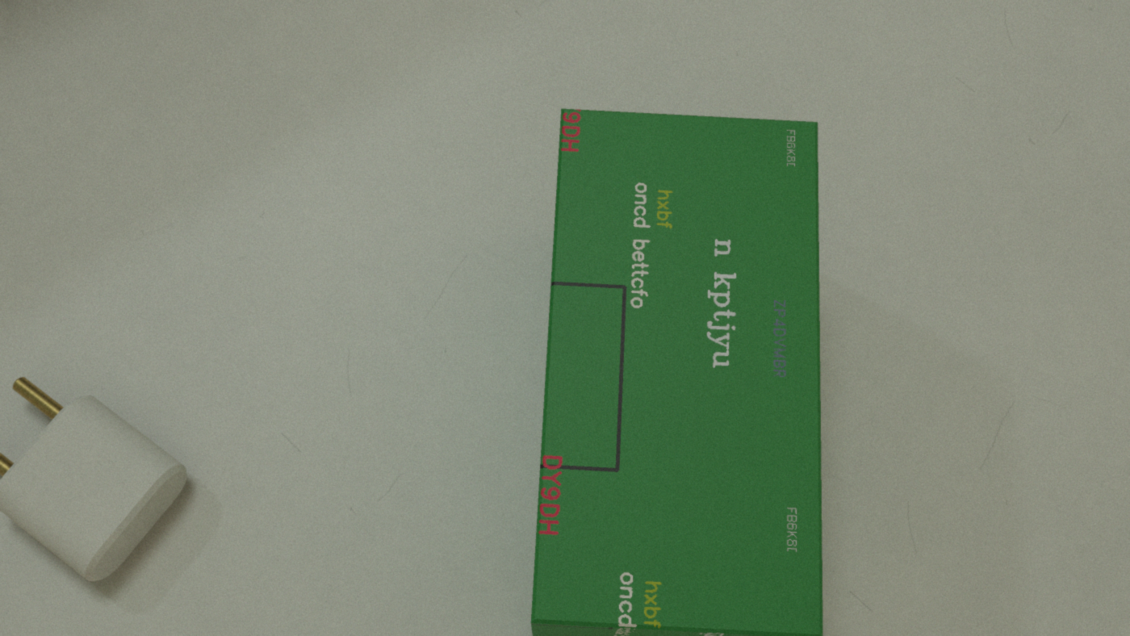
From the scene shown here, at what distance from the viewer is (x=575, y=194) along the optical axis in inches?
11.76

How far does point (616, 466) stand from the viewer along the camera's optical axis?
0.28m

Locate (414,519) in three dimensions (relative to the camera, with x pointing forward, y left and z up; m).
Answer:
(0.352, 0.041, -0.054)

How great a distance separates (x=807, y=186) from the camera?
300 millimetres

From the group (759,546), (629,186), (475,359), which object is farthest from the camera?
(475,359)

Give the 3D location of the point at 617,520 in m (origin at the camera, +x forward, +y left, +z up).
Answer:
(0.275, -0.011, -0.043)

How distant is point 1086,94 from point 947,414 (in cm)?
11.2

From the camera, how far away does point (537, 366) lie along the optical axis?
0.37m

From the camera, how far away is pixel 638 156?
30.2cm

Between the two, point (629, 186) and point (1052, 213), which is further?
point (1052, 213)

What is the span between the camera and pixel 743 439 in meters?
0.28

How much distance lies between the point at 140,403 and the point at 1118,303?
277mm

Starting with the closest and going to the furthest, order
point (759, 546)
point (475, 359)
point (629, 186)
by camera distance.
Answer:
1. point (759, 546)
2. point (629, 186)
3. point (475, 359)

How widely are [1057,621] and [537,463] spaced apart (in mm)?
144

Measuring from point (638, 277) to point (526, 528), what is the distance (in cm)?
9.2

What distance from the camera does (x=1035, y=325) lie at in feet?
1.22

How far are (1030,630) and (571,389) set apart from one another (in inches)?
5.95

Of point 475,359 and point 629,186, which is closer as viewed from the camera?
point 629,186

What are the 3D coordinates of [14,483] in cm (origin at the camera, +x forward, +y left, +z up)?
(33.6, 14.1, -4.2)

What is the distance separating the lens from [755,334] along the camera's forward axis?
28.9cm

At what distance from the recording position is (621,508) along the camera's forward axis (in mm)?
276

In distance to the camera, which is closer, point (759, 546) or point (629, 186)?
point (759, 546)

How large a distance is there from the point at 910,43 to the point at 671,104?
0.251 feet
